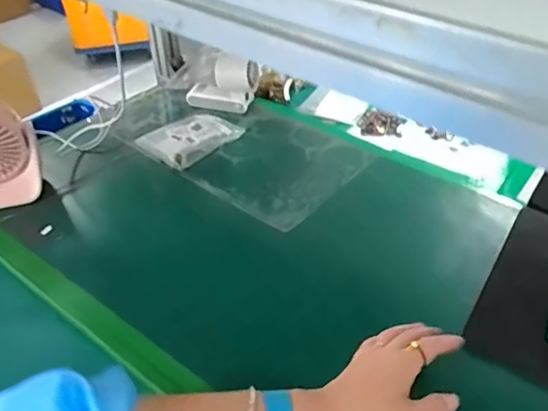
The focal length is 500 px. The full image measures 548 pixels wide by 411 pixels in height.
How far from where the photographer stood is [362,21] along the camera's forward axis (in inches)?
7.22

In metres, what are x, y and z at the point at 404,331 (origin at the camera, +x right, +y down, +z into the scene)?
(0.126, 0.121, 0.470)

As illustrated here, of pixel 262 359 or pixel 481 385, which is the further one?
pixel 262 359

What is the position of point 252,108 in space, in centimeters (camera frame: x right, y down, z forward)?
(-3.7, -16.6, 86.0)

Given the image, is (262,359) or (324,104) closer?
(262,359)

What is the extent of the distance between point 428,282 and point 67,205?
52.7cm

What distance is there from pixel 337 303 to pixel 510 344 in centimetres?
31.6

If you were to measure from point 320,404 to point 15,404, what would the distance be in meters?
0.214

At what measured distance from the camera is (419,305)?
765 millimetres

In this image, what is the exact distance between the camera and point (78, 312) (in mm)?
532

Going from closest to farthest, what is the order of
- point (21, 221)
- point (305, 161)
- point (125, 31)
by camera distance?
point (21, 221), point (305, 161), point (125, 31)

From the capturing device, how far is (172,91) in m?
0.901

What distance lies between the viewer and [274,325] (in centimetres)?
76.9

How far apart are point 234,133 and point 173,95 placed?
0.182 metres

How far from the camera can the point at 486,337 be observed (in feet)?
1.629

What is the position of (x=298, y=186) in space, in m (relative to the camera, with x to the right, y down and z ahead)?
(0.035, -0.026, 0.702)

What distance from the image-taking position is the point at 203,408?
358mm

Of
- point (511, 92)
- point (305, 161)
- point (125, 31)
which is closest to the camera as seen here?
point (511, 92)

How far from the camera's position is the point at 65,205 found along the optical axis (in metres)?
0.669

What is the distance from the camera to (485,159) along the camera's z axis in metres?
0.782

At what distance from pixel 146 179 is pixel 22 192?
0.509ft

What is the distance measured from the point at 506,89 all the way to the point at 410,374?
1.022ft

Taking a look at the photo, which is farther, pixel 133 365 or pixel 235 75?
pixel 235 75
